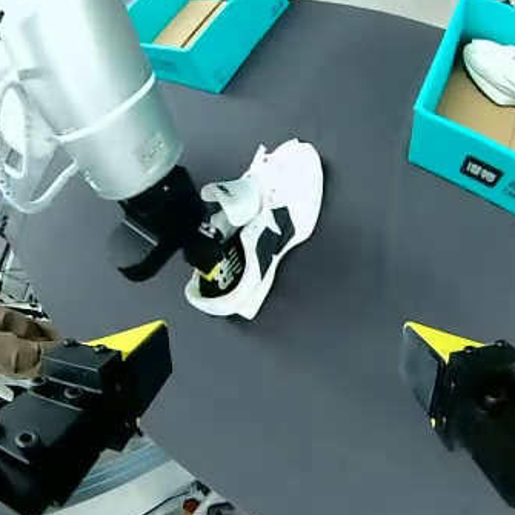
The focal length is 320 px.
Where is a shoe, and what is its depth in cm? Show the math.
Pixel: (288, 177)
Opposite edges: (241, 315), (269, 153)
Size in pixels = √((269 - 241)² + (315 - 153)²) = 164 px
Physical size ≈ 23.9 cm
Depth = focal length × physical size / size in pixels = 320 × 23.9 / 164 = 46.6 cm
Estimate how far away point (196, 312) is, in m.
0.505
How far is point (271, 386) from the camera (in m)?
0.437
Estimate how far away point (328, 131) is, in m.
0.534
